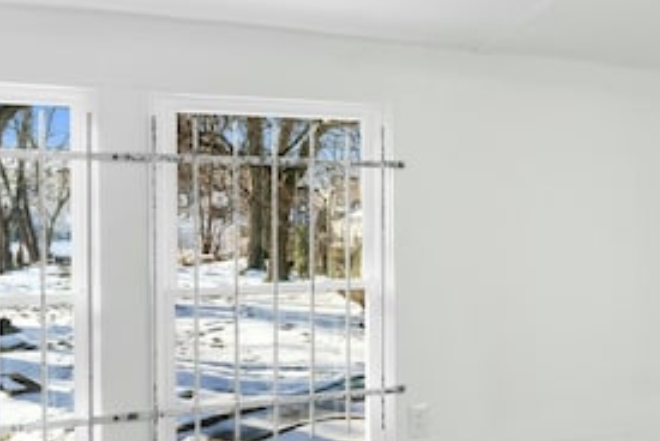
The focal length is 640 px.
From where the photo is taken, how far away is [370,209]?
262cm

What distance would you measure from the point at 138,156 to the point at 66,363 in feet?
2.53

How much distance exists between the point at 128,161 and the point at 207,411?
3.08ft

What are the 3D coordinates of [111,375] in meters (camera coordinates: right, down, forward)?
(-0.73, 0.54, 2.38)

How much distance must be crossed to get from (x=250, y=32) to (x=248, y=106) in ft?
0.90

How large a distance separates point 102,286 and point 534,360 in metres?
1.74

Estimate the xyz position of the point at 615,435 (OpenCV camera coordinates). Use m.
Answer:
(1.32, 0.99, 2.75)

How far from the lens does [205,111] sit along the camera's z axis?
8.22 ft

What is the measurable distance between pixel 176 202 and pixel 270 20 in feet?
2.45

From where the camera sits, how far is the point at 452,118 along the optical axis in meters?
2.63

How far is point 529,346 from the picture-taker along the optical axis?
2.69 metres

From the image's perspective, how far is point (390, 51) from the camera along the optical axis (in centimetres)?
257

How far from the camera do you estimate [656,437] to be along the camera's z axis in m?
2.79

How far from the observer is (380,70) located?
2.57m

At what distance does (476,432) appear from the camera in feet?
8.61

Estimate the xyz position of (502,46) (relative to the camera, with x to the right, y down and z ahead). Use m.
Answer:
(0.73, -0.73, 2.58)

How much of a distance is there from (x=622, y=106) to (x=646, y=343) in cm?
113

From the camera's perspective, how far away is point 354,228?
262 cm
